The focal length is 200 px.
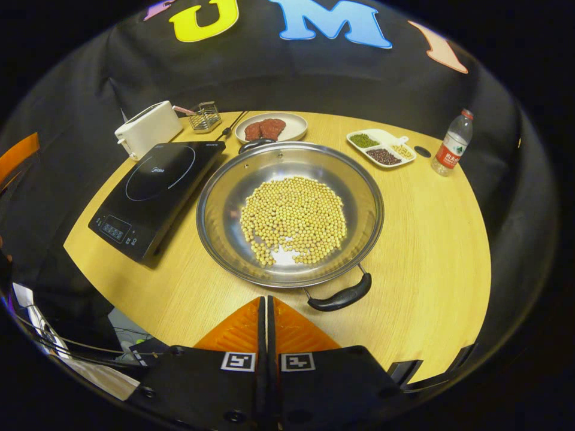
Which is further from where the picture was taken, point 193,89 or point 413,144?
point 193,89

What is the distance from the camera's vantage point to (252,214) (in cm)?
32.1

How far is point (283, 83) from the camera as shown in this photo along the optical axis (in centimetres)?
51.1

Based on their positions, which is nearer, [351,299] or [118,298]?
[351,299]

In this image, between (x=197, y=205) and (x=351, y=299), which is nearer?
(x=351, y=299)

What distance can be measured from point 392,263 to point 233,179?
30.8 cm

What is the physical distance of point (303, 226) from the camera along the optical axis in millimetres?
300

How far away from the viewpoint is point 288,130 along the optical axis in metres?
0.506

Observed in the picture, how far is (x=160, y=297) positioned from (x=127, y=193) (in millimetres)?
283

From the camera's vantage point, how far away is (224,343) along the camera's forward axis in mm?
75

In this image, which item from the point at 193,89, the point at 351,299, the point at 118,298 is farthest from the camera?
the point at 193,89

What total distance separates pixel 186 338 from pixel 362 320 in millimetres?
259

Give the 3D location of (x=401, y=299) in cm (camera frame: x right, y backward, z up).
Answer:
(17.4, -22.6, -13.9)

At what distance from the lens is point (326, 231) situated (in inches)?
11.52

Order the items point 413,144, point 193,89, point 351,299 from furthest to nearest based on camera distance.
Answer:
point 193,89
point 413,144
point 351,299

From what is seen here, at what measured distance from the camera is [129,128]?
14.28 inches

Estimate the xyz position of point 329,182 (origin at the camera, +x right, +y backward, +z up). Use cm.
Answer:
(7.7, -34.2, 6.9)

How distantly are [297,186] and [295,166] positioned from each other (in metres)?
0.047

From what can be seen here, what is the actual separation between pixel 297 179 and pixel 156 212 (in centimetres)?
27.5

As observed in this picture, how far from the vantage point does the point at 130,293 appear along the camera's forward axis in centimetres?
24.1

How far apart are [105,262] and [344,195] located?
536 mm

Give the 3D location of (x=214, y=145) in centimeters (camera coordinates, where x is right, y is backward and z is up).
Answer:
(-16.9, -40.2, 18.9)

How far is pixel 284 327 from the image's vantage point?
98 millimetres
